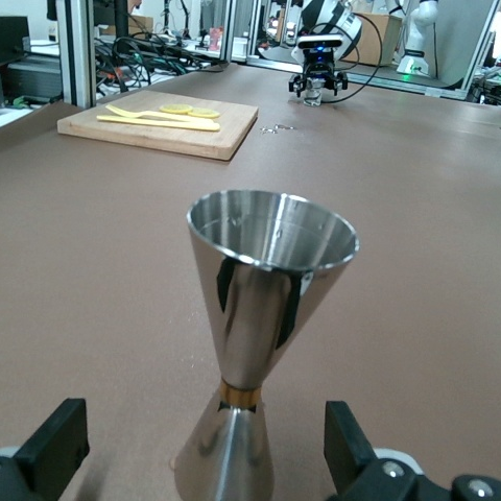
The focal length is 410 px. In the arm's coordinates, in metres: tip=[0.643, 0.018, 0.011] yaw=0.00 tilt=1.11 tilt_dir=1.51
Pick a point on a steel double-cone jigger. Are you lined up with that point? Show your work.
Steel double-cone jigger: pixel (263, 312)
Where the gripper would land if lowered vertically: (207, 407)
Gap right in the picture: about 0.011 m
Gap up in the picture: about -0.021 m, ignoring height (the point only appears above the landing spot because of the viewpoint)
Picture right, in the arm's axes = (cos(yaw), sin(yaw)) = (cos(0.00), sin(0.00)) = (1.000, 0.000)
Picture up, in the arm's axes = (-sin(yaw), cos(yaw)) = (0.000, 1.000)
Move = gap right * picture right + gap up * picture up = 0.011 * (1.000, 0.000) + (-0.021) * (0.000, 1.000) = (0.011, -0.021) m
Target = tip + move = (0.643, 0.018) + (0.011, -0.021) = (0.654, -0.003) m
Length of the move = sqrt(0.011^2 + (-0.021)^2) = 0.024 m
Lined up (within 0.02 m)? 0.024 >= 0.02, so no
